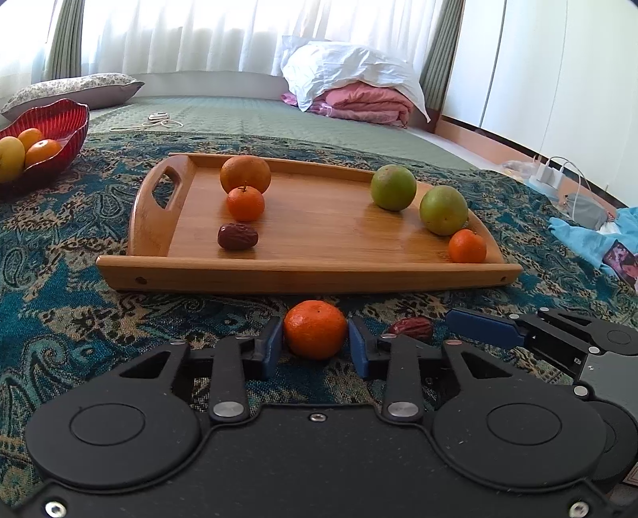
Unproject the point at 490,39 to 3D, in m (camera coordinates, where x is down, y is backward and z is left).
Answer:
(-1.111, -1.063, -0.910)

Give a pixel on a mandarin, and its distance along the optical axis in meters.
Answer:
[314,336], 0.142 meters

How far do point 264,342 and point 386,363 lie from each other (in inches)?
1.76

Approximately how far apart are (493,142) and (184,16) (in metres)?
1.728

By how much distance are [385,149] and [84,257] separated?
782 mm

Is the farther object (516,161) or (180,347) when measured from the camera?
(516,161)

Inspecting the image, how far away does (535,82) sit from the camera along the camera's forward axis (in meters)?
0.899

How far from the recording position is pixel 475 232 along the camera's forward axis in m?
0.312

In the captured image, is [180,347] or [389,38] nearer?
[180,347]

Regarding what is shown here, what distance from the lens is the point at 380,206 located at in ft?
1.178

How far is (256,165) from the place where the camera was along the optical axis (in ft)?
0.911

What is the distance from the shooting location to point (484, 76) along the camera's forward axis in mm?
1178

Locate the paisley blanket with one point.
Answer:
[60,303]

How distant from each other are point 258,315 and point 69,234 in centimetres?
19.5

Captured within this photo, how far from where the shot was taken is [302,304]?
0.155 meters

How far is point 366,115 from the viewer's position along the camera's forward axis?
50.91 inches

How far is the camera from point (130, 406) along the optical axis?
53 millimetres

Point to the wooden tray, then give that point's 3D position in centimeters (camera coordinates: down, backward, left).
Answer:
(311, 273), at (1.4, -19.3, 0.3)

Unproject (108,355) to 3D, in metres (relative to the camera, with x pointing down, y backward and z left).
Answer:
(0.057, -0.125, 0.113)
